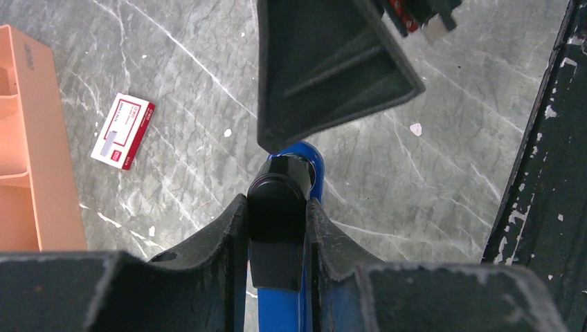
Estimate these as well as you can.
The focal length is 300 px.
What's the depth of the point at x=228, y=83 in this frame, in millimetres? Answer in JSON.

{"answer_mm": 279}

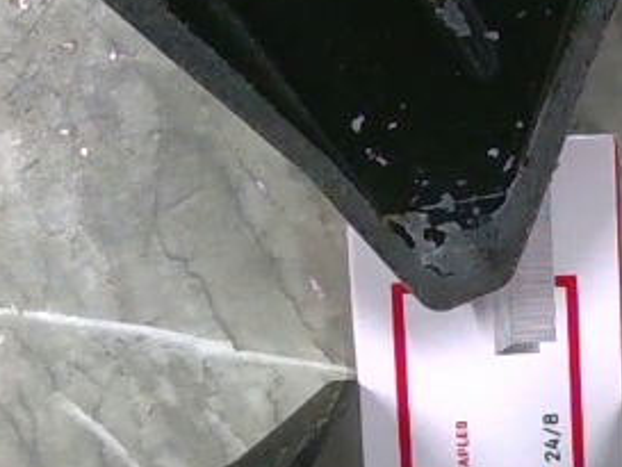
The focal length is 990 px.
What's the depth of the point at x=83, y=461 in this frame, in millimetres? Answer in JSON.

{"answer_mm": 163}

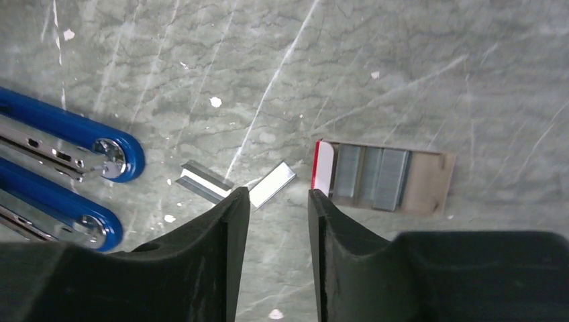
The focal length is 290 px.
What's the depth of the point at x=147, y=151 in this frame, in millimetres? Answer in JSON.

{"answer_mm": 203}

